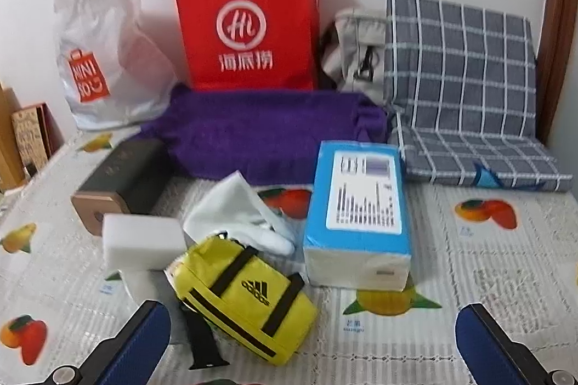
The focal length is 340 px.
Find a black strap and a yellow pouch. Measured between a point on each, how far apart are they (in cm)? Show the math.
Black strap: pixel (295, 283), depth: about 26.7 cm
Yellow pouch: pixel (222, 278), depth: about 23.8 cm
Difference across the image: about 5.3 cm
Depth difference = 26.7 - 23.8 = 2.9 cm
Distance = sqrt(difference across the image^2 + depth difference^2) = sqrt(5.3^2 + 2.9^2) = 6.0 cm
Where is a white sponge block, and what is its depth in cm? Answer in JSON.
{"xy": [134, 241], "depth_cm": 27.7}
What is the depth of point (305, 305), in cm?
26.0
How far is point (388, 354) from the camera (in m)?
0.25
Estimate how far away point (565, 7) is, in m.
0.44
